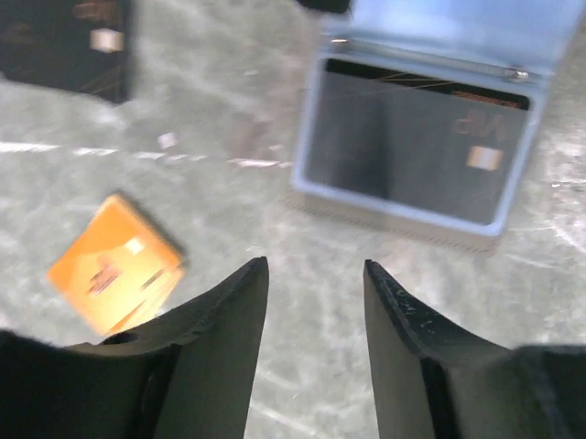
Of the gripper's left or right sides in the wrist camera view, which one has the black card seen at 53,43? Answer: left
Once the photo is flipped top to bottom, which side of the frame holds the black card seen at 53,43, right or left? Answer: left
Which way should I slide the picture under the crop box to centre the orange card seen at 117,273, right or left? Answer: right
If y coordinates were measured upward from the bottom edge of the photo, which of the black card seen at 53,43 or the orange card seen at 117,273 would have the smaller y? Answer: the orange card
